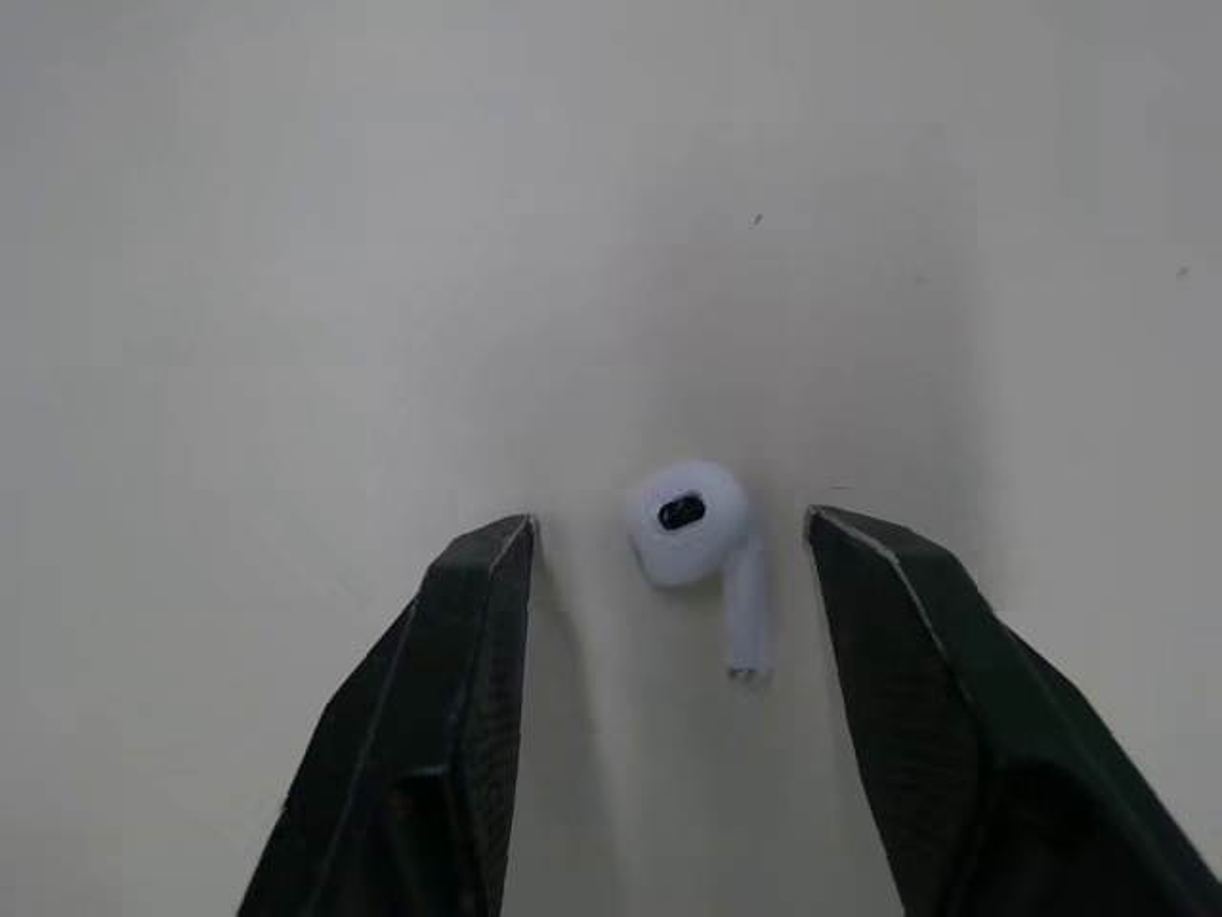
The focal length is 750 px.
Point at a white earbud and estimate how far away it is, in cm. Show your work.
Location: (694, 530)
Edge pixels: (668, 468), (753, 679)
Size in pixels = √((753 − 668)² + (679 − 468)²) = 227 px
Actual size ≈ 3.1 cm
Distance from the camera = focal length × actual size ÷ size in pixels = 750 × 3.1 ÷ 227 = 10.2 cm
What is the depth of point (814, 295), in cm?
10.4
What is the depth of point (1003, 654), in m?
0.064
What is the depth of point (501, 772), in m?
0.076
